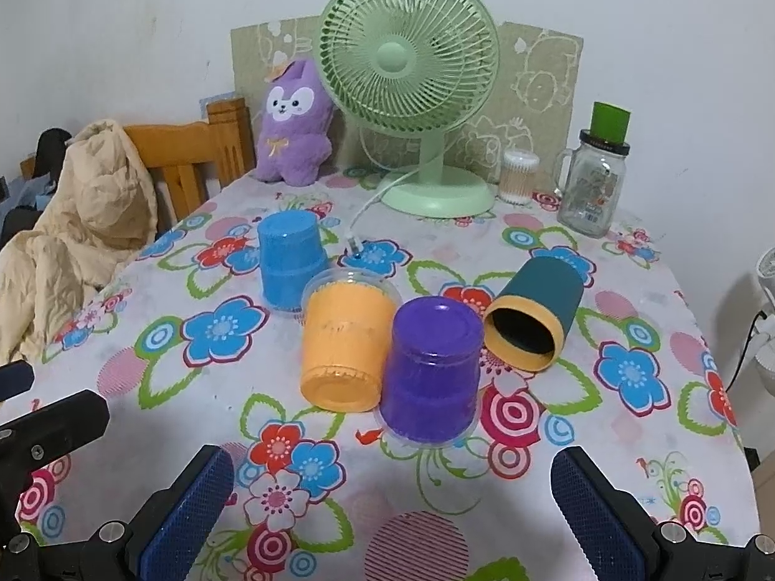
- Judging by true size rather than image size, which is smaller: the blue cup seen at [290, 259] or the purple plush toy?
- The blue cup.
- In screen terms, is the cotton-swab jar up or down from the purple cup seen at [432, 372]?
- Up.
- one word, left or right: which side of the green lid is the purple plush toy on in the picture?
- Left.
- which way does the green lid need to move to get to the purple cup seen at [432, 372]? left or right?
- Left.
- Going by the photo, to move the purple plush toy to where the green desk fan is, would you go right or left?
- Right.
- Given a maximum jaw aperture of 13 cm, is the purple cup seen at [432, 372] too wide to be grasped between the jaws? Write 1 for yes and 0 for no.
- 0
